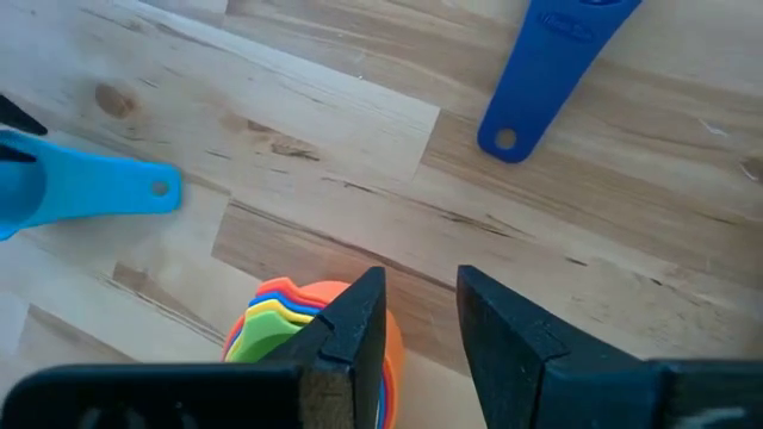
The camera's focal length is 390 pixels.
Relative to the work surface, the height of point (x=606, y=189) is 0.000 m.
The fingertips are 0.107 m off the work surface.
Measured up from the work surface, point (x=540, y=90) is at 0.016 m.
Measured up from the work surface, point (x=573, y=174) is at 0.000 m.
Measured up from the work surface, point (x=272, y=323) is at 0.066 m.
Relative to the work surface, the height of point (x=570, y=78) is 0.018 m.
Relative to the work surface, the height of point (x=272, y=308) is 0.064 m.
